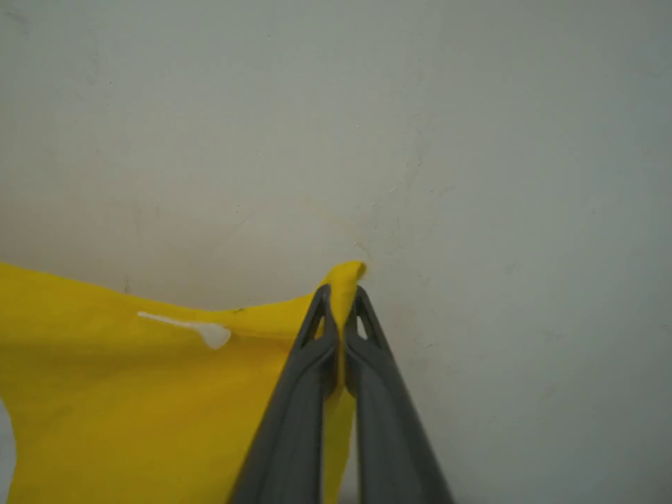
closer one (point 435,416, point 208,200) - Point 208,200
point 258,55 distance from viewpoint - 24.9 centimetres
point 663,106 to point 208,200 dist - 37.9 centimetres
point 663,106 depth from viewpoint - 26.1 centimetres
depth at point 478,240 - 31.2 centimetres
